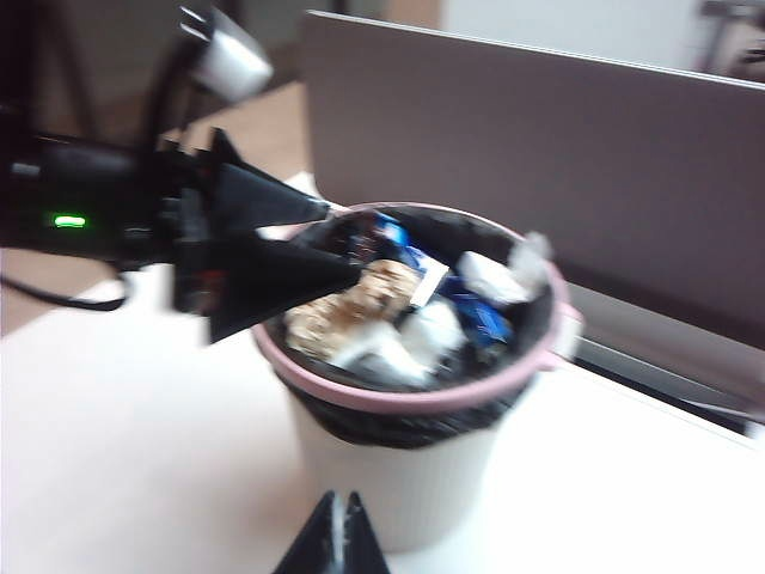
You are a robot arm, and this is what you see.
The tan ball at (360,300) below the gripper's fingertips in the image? no
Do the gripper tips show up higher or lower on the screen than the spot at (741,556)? higher
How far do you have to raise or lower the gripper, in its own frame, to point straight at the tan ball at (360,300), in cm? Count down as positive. +14.1
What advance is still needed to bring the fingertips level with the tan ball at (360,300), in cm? 27.8
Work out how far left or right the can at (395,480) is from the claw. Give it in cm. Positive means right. +0.9
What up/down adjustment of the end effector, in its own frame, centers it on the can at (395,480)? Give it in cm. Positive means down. +27.0
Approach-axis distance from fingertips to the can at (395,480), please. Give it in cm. 22.1
